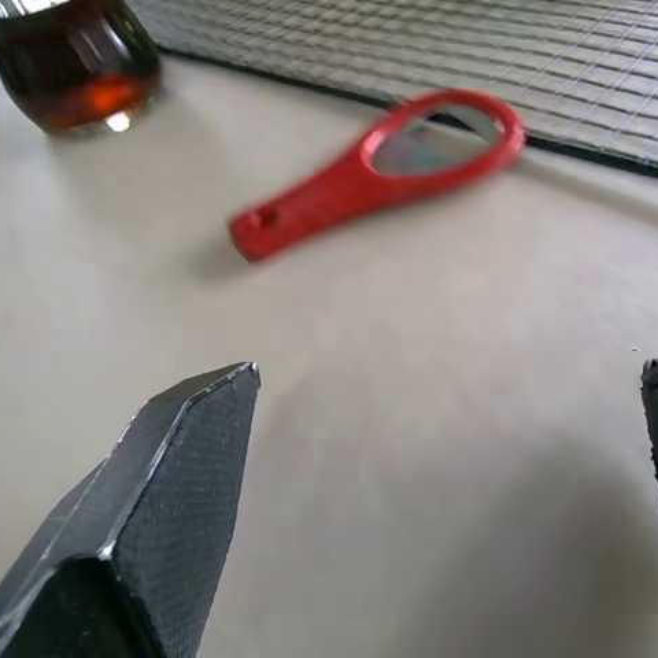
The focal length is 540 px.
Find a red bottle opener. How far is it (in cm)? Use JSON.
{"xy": [348, 188], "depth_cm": 15.5}
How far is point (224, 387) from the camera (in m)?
0.086
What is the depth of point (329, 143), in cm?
17.9
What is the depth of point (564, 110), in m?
0.170
